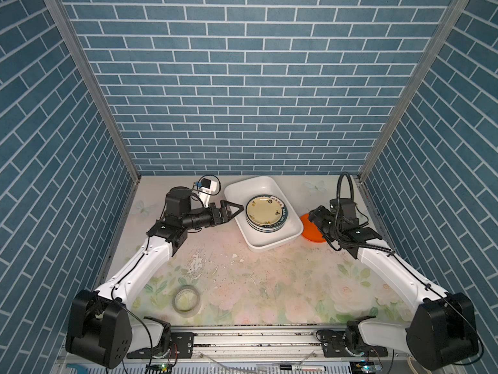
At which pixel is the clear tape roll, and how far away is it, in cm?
(186, 300), 84.7 cm
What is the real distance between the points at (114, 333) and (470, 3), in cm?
125.3
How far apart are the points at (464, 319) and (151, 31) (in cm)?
109.0
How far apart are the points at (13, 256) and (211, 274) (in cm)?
57.4
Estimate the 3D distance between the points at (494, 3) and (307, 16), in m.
0.484
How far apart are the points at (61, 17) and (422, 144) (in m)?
1.287
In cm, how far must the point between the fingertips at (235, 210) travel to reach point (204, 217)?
11.9
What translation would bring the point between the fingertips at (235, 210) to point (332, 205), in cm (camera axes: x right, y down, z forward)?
27.6, -1.9, -9.0
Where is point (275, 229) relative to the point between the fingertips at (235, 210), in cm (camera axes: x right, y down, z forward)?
16.3, 9.3, 23.5
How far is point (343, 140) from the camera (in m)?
1.124
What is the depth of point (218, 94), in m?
0.948
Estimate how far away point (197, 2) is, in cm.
72.8
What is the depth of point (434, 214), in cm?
80.6
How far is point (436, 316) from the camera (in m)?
0.407
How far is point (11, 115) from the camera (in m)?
0.588
